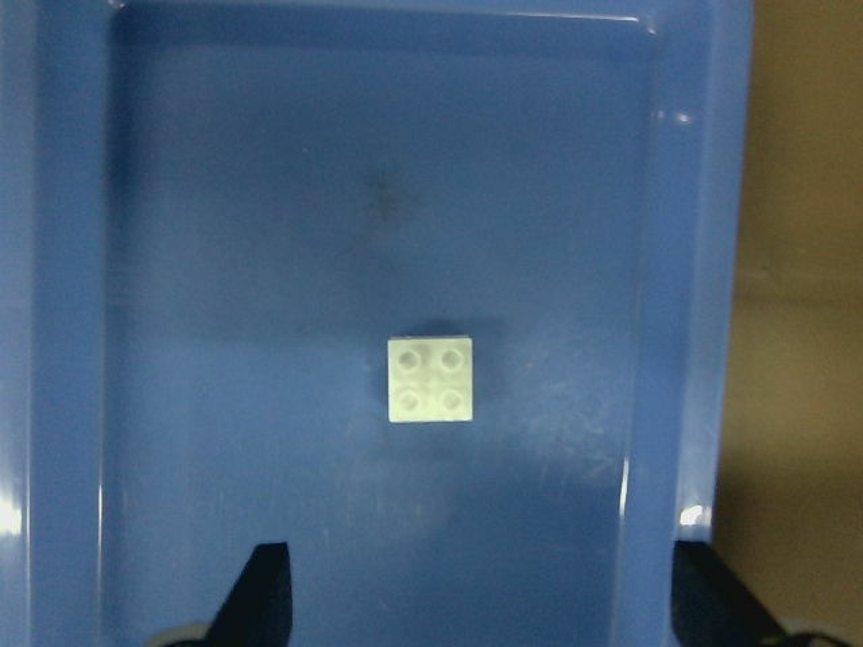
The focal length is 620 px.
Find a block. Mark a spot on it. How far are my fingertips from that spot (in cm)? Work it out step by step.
Where the fingertips would meet: at (483, 549), depth ≈ 16.0 cm
Block: at (429, 367), depth ≈ 27.8 cm
Forward = object depth − fingertip depth = 27.8 − 16.0 = 11.8 cm
Right of the fingertips ≈ -1.5 cm
Down from the fingertips ≈ -3.9 cm
Straight-line distance = √(forward² + right² + down²) = √(11.8² + (-1.5)² + (-3.9)²) = 12.5 cm
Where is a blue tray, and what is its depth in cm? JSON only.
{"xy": [252, 192], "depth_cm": 29.0}
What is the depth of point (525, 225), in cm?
29.6
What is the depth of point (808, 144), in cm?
30.6
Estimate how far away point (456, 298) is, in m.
0.30
